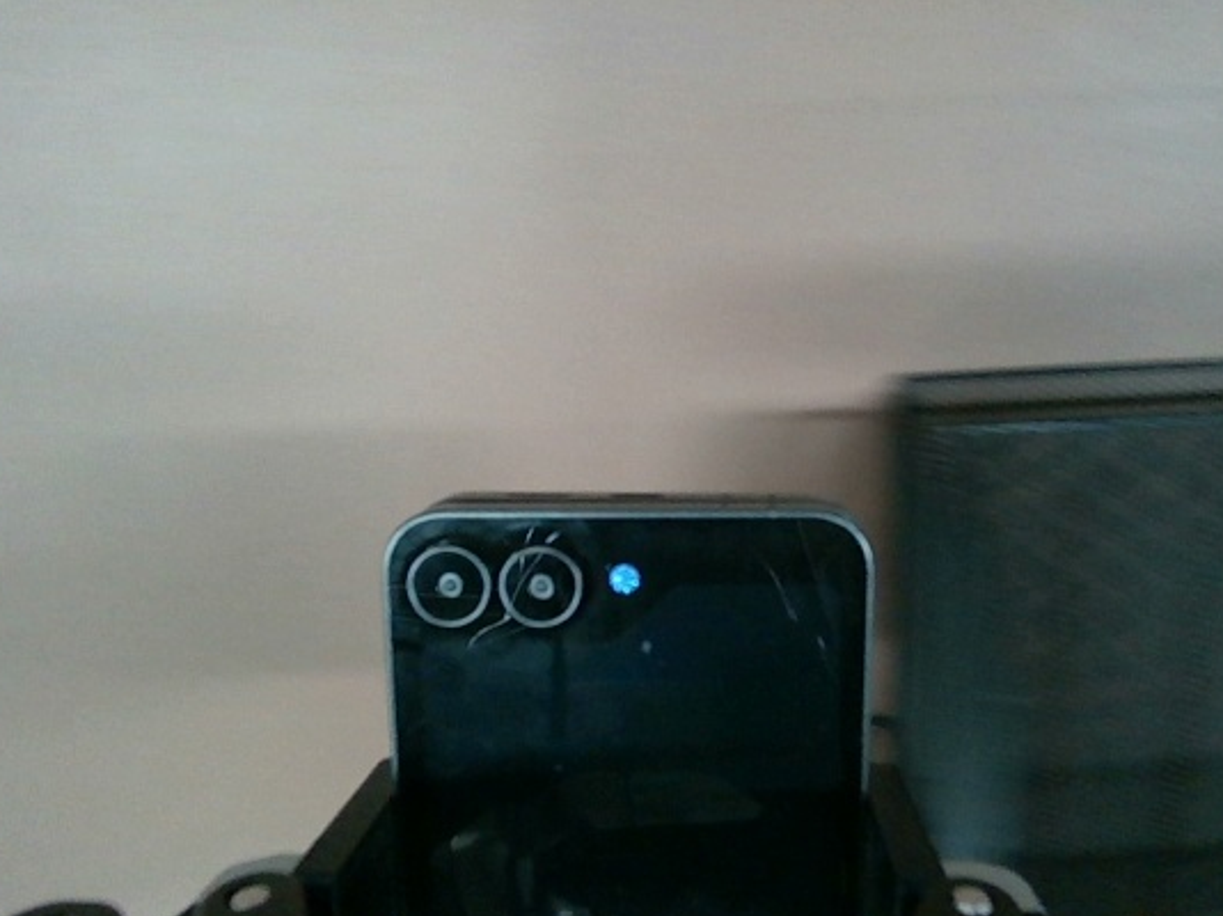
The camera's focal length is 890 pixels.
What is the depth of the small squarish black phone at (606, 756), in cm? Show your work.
True span ~ 7.1 cm
Edges: (395, 756), (864, 756)
Span in pixels = 864 - 395 = 469 px
Distance from the camera = focal length * true span / span in pixels = 890 * 7.1 / 469 = 13.5 cm
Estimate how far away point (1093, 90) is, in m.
0.283
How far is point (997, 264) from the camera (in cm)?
29.8
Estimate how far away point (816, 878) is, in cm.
13.7
